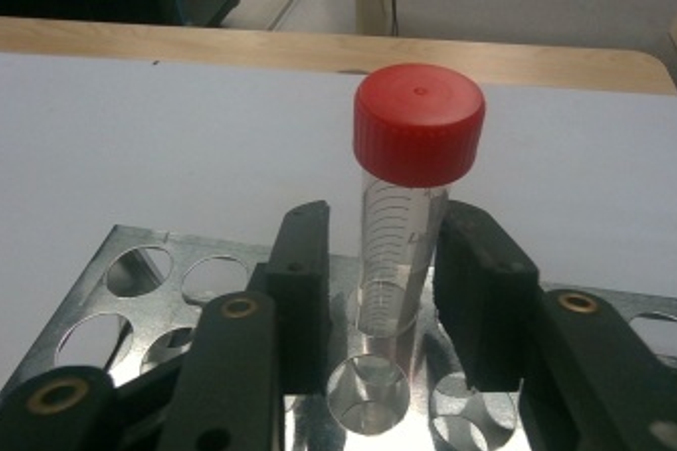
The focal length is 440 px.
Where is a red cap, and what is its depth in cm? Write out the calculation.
Location: (419, 102)
Edges: (419, 65), (419, 187)
Size in pixels = 187 - 65 = 122 px
Real size ≈ 1.8 cm
Depth = focal length × real size / size in pixels = 440 × 1.8 / 122 = 6.5 cm
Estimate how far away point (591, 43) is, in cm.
172.3
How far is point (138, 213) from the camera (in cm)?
24.2
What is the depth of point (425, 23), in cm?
186.2
